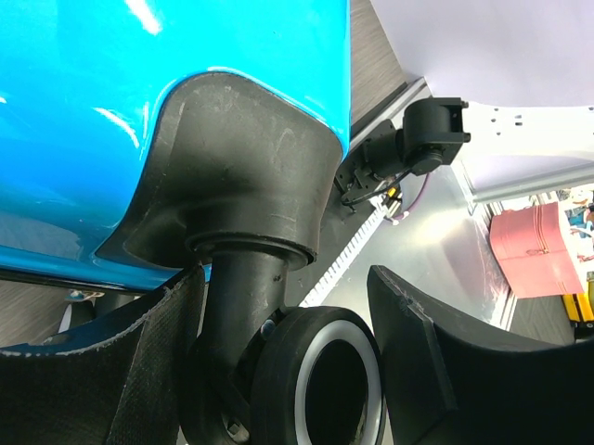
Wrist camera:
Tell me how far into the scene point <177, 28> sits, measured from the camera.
90 millimetres

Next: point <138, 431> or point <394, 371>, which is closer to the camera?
Point <138, 431>

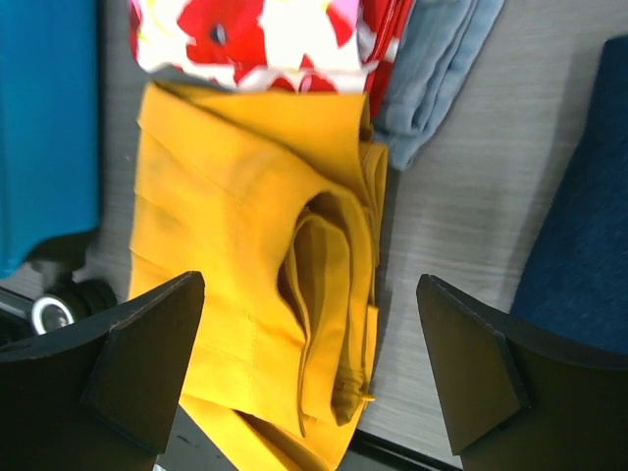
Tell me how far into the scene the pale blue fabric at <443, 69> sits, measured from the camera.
196 millimetres

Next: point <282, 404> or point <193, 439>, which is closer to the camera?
Point <282, 404>

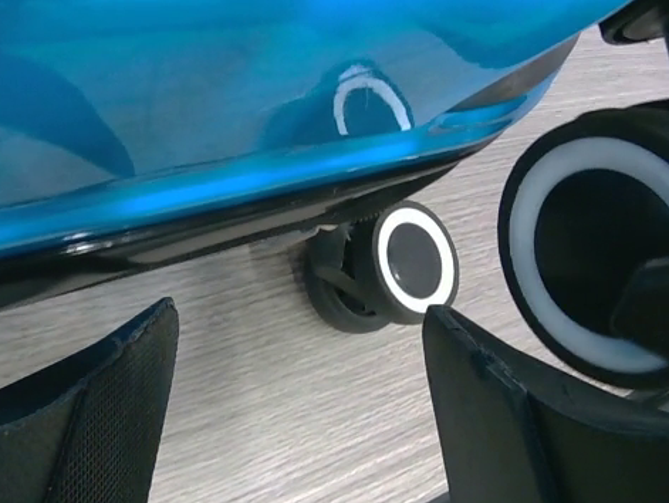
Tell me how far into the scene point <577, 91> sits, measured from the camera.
394 millimetres

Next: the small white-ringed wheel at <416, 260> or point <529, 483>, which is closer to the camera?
Point <529, 483>

